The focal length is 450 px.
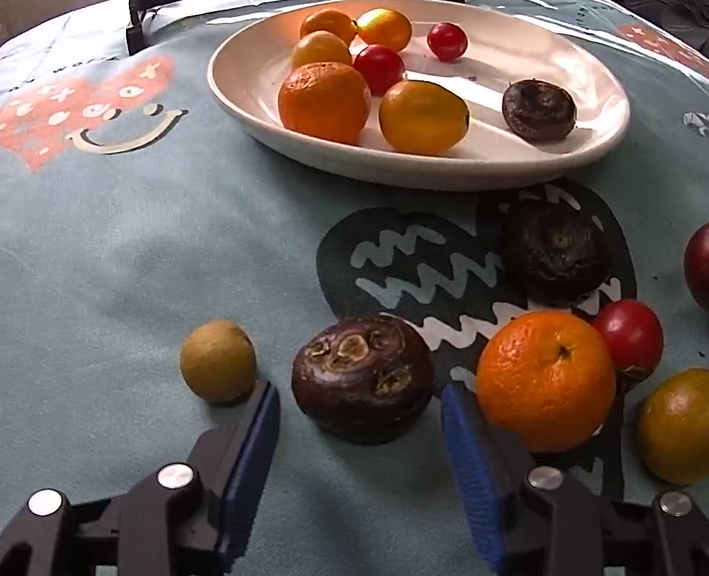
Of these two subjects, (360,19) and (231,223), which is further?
(360,19)

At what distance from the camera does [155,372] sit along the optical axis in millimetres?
148

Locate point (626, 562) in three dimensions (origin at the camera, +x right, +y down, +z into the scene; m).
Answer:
(0.050, 0.051, 0.061)

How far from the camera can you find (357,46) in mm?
305

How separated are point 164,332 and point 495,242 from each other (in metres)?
0.142

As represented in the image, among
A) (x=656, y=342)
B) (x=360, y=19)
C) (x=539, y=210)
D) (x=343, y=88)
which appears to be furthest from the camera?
(x=360, y=19)

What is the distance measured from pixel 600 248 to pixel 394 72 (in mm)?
160

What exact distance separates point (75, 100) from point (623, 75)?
1.439ft

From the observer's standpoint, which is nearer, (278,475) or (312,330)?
(278,475)

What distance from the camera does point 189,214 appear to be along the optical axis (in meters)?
0.196

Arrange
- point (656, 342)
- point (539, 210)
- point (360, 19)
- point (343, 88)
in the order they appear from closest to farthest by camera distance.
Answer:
point (656, 342), point (539, 210), point (343, 88), point (360, 19)

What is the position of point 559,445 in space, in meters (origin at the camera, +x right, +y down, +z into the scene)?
(0.060, 0.047, 0.118)

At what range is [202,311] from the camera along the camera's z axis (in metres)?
0.166

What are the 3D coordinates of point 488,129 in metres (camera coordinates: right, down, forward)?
(0.075, -0.088, 0.235)

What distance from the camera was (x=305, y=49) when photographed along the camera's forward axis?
24.0 centimetres

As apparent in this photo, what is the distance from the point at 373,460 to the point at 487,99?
22.7 centimetres

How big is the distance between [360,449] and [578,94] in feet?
0.869

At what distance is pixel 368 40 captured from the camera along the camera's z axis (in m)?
0.286

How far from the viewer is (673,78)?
0.307 meters

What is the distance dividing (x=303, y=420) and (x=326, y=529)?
0.037 metres

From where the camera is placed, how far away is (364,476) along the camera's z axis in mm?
129

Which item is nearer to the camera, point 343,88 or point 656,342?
point 656,342

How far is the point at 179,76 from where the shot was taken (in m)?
0.290
